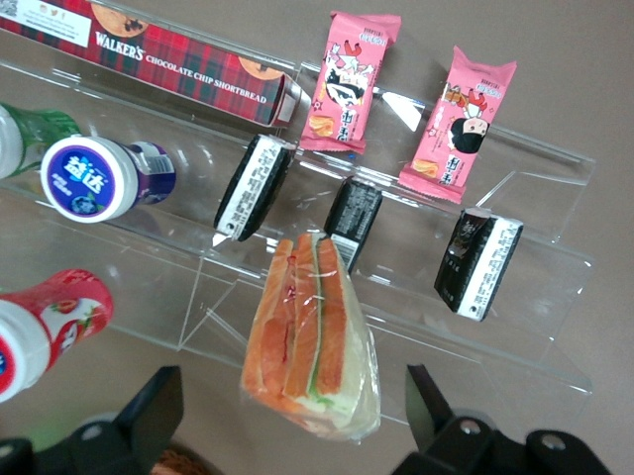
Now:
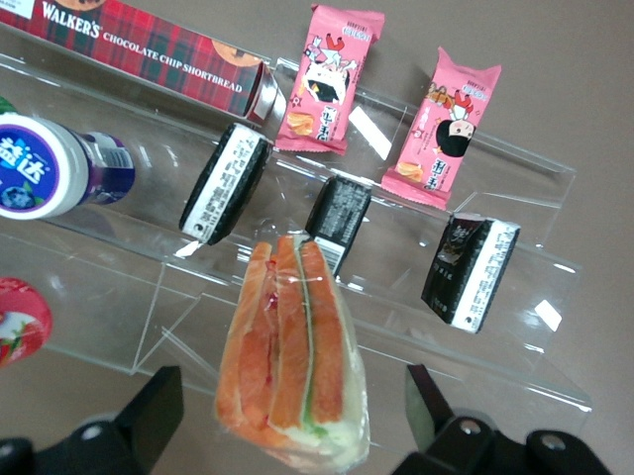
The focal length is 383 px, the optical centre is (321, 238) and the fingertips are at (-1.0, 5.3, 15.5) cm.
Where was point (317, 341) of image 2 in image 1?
[325, 328]
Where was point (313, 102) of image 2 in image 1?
[333, 105]
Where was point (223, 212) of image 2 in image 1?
[251, 212]
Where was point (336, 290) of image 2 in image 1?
[345, 283]
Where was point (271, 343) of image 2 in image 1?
[288, 329]
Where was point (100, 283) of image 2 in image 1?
[149, 272]
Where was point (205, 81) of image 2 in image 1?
[234, 94]
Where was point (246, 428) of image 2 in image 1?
[267, 397]
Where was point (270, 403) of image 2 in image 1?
[285, 377]
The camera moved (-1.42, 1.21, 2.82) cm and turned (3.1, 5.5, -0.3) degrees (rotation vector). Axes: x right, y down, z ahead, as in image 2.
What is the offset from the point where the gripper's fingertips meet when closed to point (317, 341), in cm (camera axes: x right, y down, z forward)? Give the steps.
Same point in image 1: (325, 328)
Lens distortion: small
Corrected for the turn = (325, 328) rotated by (-3.1, -5.5, 0.3) degrees = (287, 350)
Parallax in x = 287 − 317 = -30 px
Pixels from centre = 287 − 321 = -34 px
Depth = (focal length × move right − pixels from centre × move ahead) ÷ parallax = (383 × (-1.42) − (-34) × 2.82) ÷ (-30) = (-543.86 − (-95.88)) ÷ (-30) = -447.98 ÷ (-30) = 14.9 cm
Right of the camera = (x − centre x) × depth ÷ focal length = (317 − 321) × 14.9 ÷ 383 = -0.2 cm
Down from the camera = (y − centre y) × depth ÷ focal length = (341 − 238) × 14.9 ÷ 383 = 4.0 cm
Offset = (right, down, depth) − fingertips = (-0.2, 4.0, 14.9) − (-1.0, 5.3, 15.5) = (0.8, -1.3, -0.6) cm
Is that point where the fingertips would close? maybe
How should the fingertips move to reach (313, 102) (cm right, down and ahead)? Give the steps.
Same point in image 1: (333, 105)
Lens distortion: small
Corrected for the turn = (333, 105) rotated by (-3.1, -5.5, 0.3) degrees = (297, 128)
Parallax in y = 128 − 102 = 26 px
Pixels from centre = 128 − 238 = -110 px
Depth = (focal length × move down − pixels from centre × move ahead) ÷ parallax = (383 × 1.21 − (-110) × 2.82) ÷ 26 = (463.43 − (-310.2)) ÷ 26 = 773.63 ÷ 26 = 29.8 cm
Right of the camera = (x − centre x) × depth ÷ focal length = (313 − 321) × 29.8 ÷ 383 = -0.6 cm
Down from the camera = (y − centre y) × depth ÷ focal length = (102 − 238) × 29.8 ÷ 383 = -10.6 cm
Offset = (right, down, depth) − fingertips = (-0.6, -10.6, 29.8) − (-1.0, 5.3, 15.5) = (0.4, -15.9, 14.3) cm
Is that point where the fingertips would close? no
